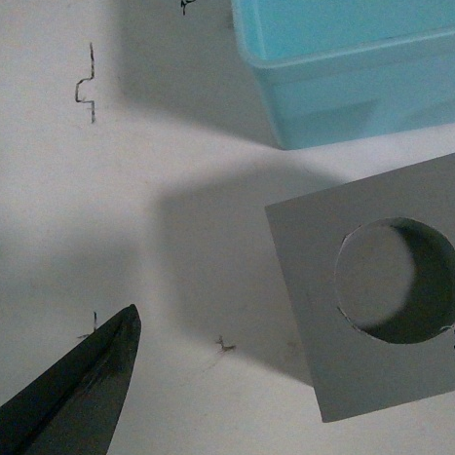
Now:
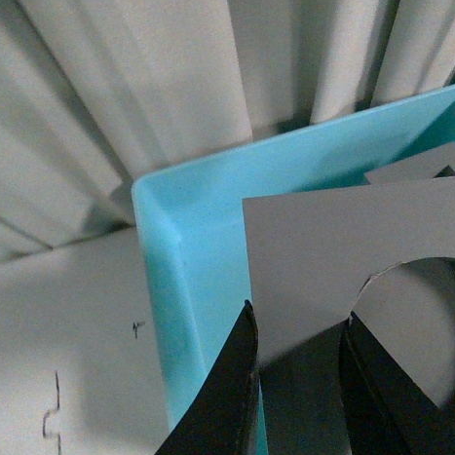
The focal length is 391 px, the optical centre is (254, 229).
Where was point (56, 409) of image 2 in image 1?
[91, 78]
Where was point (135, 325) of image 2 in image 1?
[184, 2]
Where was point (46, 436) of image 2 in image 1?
[79, 101]
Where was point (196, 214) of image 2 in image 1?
out of view
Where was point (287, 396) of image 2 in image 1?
moved
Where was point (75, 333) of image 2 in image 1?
[114, 6]
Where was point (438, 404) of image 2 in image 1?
on the gripper
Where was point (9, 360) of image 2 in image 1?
[40, 28]
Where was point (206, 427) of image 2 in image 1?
on the gripper
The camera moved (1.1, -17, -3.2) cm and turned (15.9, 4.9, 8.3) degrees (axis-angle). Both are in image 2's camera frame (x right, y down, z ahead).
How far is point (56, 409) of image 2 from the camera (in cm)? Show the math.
Same point in image 1: (91, 78)
Lens distortion: small
Corrected for the turn = (91, 78) rotated by (-15.9, -4.9, -8.3) degrees = (49, 216)
Disparity in y = 216 - 409 = -193 px
Pixels from centre = 216 - 229 = -13 px
Depth = (focal length × move down - pixels from centre × move ahead) / disparity = (391 × (-17) - (-13) × (-3.2)) / (-193) = (-6647 - 41.6) / (-193) = -6688.6 / (-193) = 34.7 cm
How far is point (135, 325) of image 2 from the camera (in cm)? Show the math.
Same point in image 1: (184, 2)
Lens distortion: small
Corrected for the turn = (184, 2) rotated by (-15.9, -4.9, -8.3) degrees = (136, 140)
Disparity in y = 140 - 325 = -185 px
Pixels from centre = 140 - 229 = -89 px
Depth = (focal length × move down - pixels from centre × move ahead) / disparity = (391 × (-17) - (-89) × (-3.2)) / (-185) = (-6647 - 284.8) / (-185) = -6931.8 / (-185) = 37.5 cm
